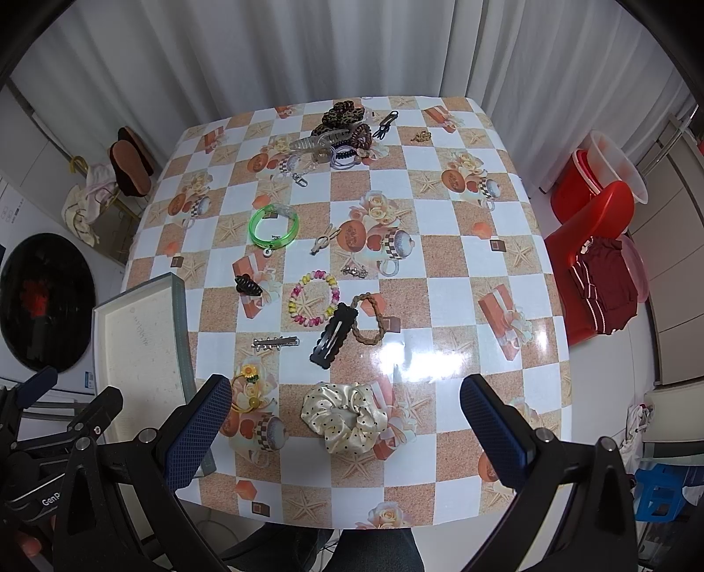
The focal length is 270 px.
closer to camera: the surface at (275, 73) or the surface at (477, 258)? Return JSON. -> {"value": "surface at (477, 258)"}
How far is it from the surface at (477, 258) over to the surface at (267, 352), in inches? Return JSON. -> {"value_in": 12.5}
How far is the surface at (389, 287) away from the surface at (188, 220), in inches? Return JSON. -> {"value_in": 14.5}
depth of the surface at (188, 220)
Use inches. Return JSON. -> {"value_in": 16.3}
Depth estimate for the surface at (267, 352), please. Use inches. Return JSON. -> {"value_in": 13.2}
